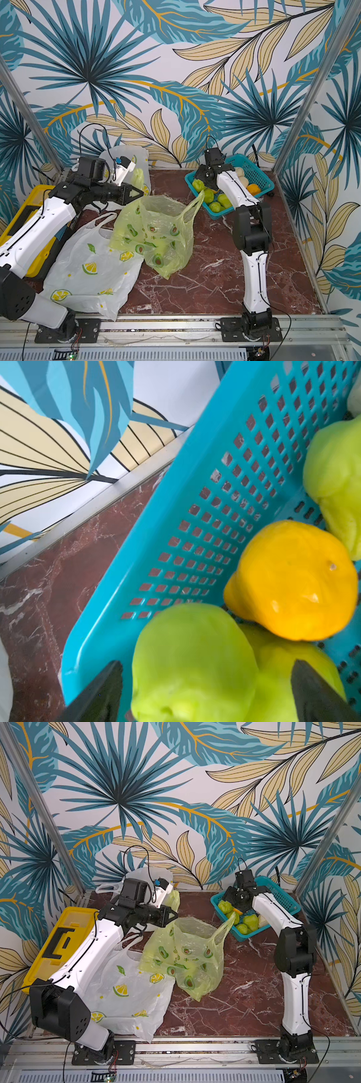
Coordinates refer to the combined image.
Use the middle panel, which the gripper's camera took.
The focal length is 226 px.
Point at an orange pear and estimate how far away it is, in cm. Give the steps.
Position in the image: (293, 582)
Edge pixels: (242, 554), (354, 609)
Size in pixels = sqrt((354 - 242)^2 + (609 - 554)^2) = 125 px
Physical size: about 7.0 cm
Distance = focal length * physical size / size in pixels = 226 * 7.0 / 125 = 12.7 cm
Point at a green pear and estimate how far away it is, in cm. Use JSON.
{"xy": [192, 675], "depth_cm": 9.9}
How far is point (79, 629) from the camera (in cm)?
13.2
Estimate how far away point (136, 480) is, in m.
0.272
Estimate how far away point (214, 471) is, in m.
0.131
